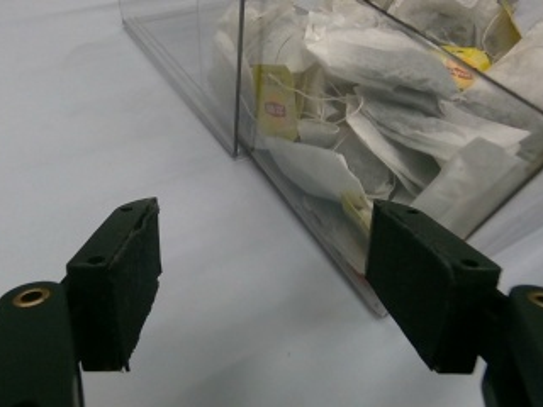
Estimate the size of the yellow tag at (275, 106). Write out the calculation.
True span ≈ 3.0 cm
Edge pixels: (273, 65), (278, 136)
Apparent span = sqrt((278 - 273)^2 + (136 - 65)^2) = 71 px
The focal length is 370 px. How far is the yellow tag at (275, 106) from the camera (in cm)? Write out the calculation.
Distance from the camera = focal length * true span / apparent span = 370 * 3.0 / 71 = 15.6 cm
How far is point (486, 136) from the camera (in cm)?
13.0
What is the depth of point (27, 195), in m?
0.185
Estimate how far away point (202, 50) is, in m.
0.282
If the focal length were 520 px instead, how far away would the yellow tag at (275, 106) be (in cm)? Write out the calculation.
Distance from the camera = focal length * true span / apparent span = 520 * 3.0 / 71 = 22.0 cm
